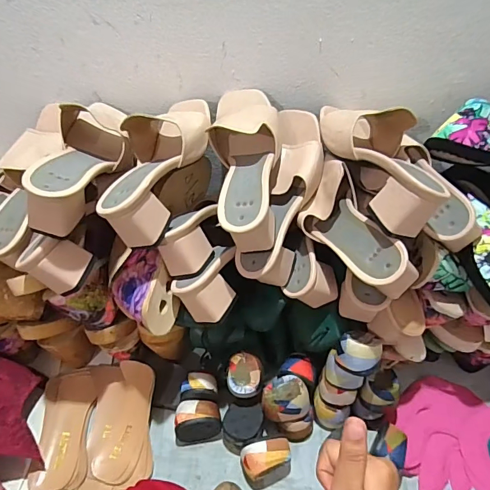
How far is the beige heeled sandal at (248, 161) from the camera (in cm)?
50.9
